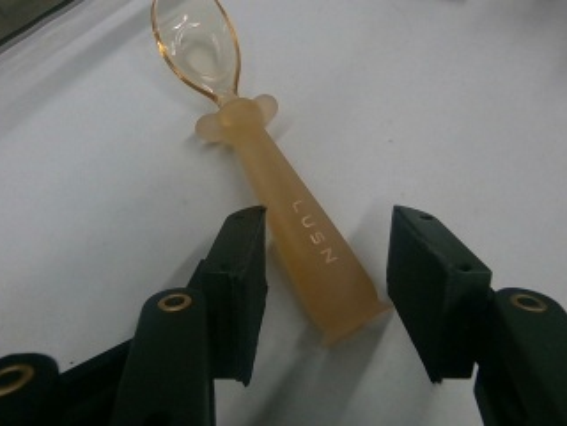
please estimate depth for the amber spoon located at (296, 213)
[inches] 4.2 inches
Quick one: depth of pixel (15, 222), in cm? 11.5 centimeters
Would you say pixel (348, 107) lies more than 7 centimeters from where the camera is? yes
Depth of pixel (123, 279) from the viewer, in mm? 110 millimeters
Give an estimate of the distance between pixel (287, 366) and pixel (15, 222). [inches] 3.5 inches
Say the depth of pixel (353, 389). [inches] 4.0 inches
